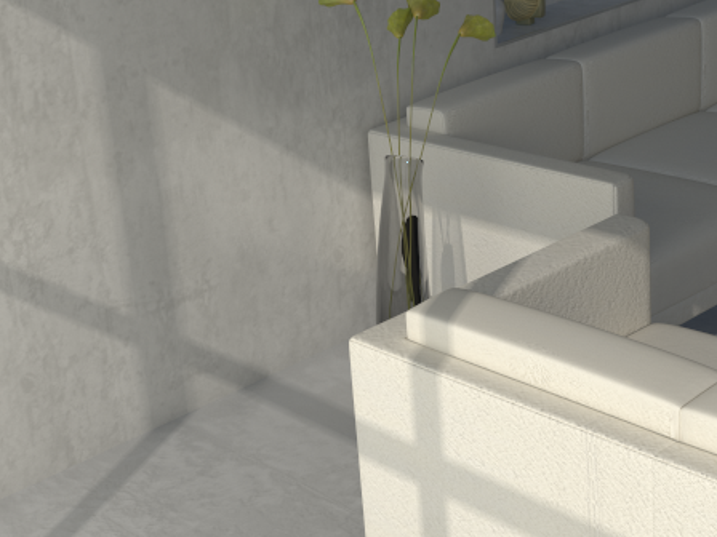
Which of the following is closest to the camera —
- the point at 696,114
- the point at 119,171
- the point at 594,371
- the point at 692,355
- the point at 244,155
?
the point at 594,371

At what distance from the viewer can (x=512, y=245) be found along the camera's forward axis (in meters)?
3.58

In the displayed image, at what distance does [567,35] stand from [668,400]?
2.35 metres

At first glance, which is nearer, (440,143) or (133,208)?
(133,208)

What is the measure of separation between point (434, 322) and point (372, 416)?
23 centimetres

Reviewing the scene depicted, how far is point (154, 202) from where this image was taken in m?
3.43

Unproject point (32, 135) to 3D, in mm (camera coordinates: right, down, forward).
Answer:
(-735, -301, 3145)

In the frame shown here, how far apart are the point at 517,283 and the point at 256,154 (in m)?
1.04

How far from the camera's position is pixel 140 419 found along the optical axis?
3559 mm

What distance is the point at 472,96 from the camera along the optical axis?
382 centimetres

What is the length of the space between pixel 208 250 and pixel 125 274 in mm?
257

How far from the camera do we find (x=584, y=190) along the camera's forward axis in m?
3.36

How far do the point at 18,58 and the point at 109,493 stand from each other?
3.41 ft

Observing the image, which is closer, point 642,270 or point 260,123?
point 642,270

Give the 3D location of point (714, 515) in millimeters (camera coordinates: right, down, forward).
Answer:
(503, 351, 2133)

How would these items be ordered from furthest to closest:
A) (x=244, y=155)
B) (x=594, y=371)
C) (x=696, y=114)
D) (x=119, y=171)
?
(x=696, y=114) > (x=244, y=155) > (x=119, y=171) > (x=594, y=371)

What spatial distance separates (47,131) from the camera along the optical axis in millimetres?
3171

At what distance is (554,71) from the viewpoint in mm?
4013

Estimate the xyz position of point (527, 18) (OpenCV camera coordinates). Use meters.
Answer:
(0.51, -0.76, 4.37)

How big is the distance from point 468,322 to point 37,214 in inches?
46.2

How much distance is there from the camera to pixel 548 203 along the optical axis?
3450 millimetres

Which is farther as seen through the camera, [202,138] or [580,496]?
[202,138]

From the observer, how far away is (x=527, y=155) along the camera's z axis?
11.6 feet
